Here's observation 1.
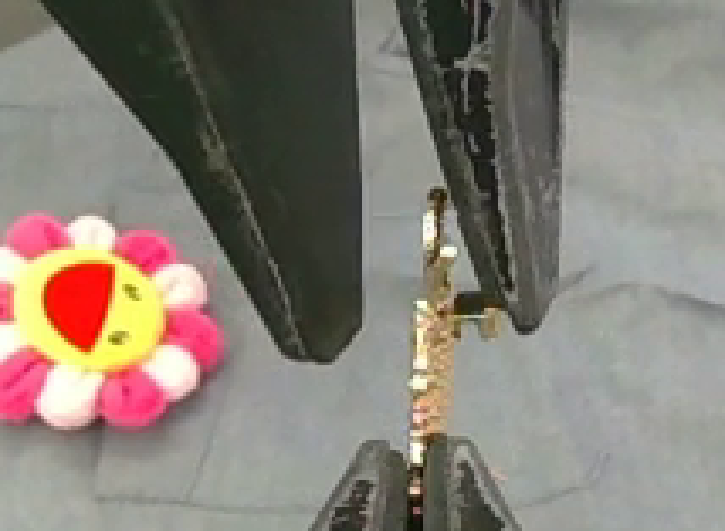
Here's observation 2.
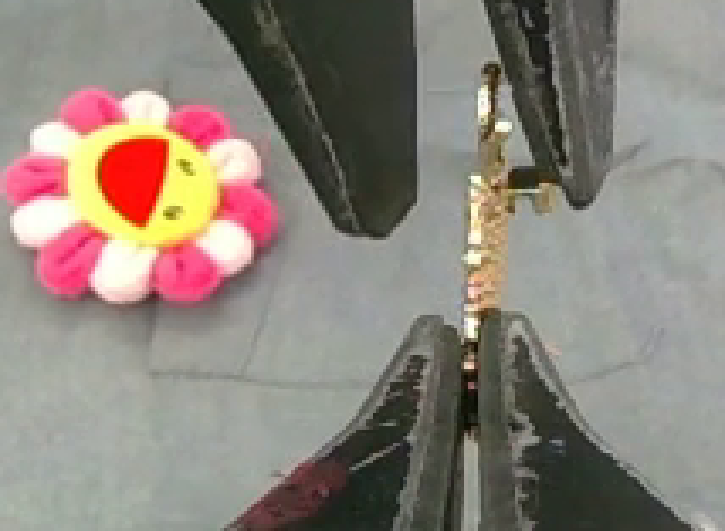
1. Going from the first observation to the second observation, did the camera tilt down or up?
down
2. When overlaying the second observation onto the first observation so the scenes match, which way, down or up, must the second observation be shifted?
down
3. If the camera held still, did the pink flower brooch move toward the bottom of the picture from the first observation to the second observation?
no
